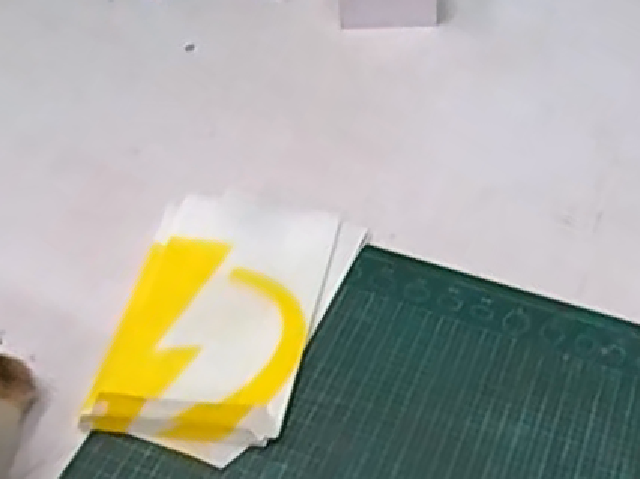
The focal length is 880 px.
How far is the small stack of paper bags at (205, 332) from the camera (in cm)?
58.1
